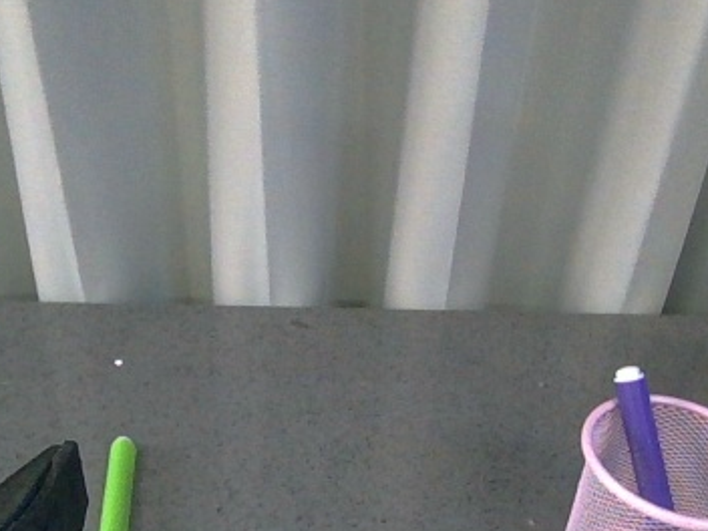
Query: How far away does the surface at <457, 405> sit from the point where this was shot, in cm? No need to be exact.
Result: 56 centimetres
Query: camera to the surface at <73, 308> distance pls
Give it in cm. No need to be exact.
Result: 65 centimetres
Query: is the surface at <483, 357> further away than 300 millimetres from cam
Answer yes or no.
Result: Yes
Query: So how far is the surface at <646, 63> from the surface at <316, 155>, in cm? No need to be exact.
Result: 25 centimetres
